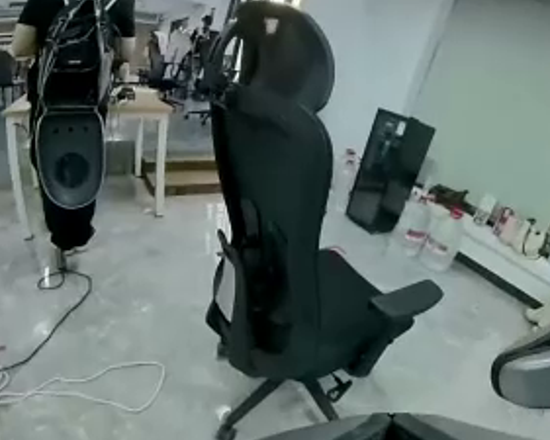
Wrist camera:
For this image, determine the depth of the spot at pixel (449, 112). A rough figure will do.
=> 2.6 metres.
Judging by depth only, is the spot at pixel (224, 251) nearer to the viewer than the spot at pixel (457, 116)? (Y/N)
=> Y.
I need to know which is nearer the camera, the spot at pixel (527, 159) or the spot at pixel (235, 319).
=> The spot at pixel (235, 319).
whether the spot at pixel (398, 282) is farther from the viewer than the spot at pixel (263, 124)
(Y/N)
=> Y.
